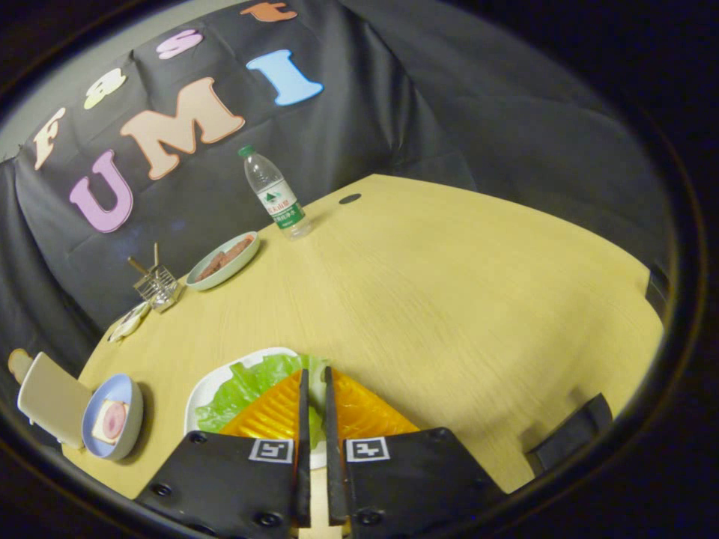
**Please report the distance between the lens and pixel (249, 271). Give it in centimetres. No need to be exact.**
44

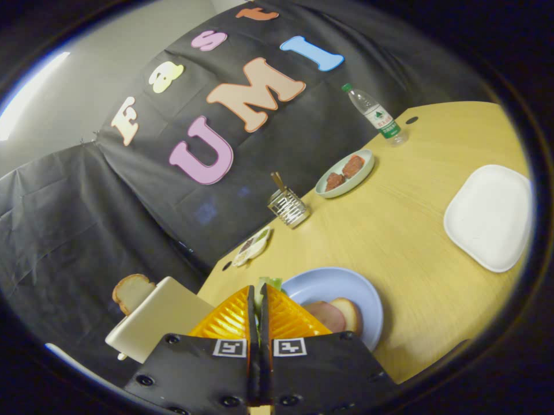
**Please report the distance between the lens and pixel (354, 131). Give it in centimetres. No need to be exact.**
70

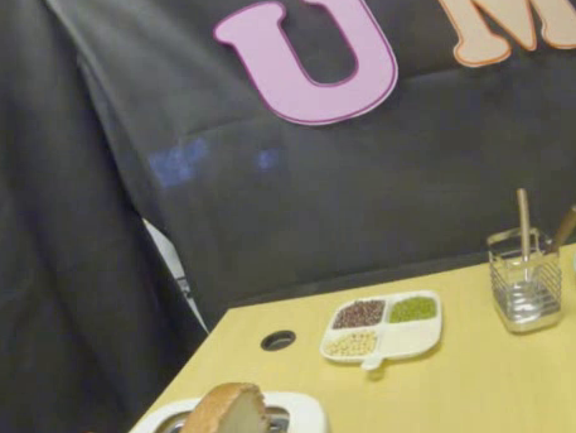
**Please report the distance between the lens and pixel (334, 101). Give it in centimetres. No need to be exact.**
75

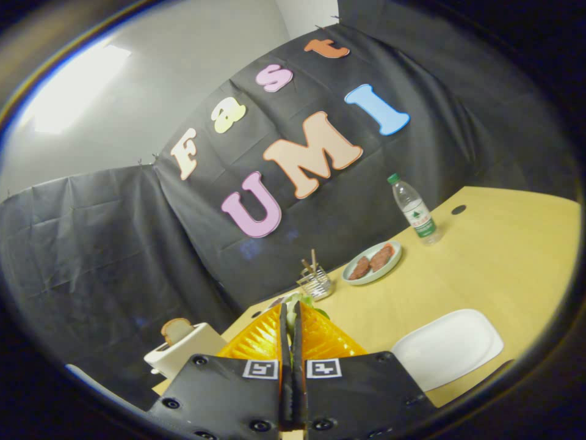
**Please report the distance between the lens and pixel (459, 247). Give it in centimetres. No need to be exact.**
33

